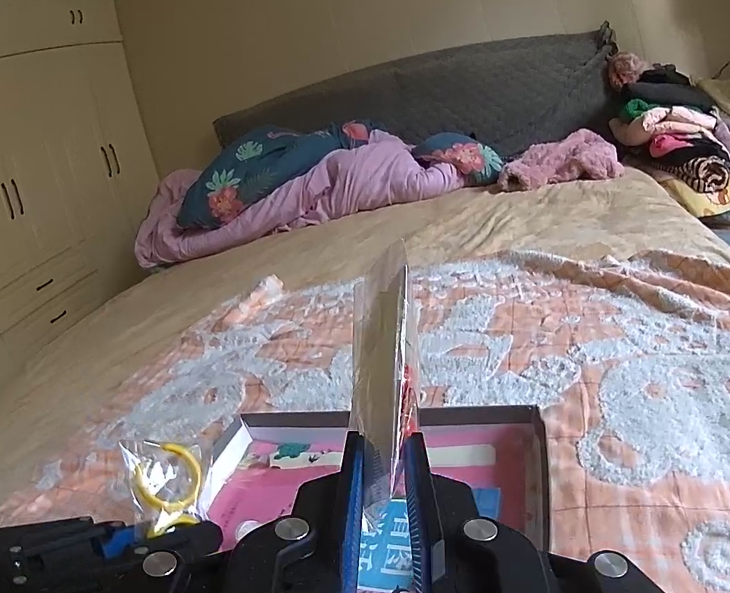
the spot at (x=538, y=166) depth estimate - 128cm.
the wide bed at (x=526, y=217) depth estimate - 97cm.
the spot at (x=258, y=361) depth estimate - 61cm.
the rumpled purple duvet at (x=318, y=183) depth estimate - 151cm.
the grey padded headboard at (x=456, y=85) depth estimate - 179cm.
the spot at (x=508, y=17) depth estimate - 170cm.
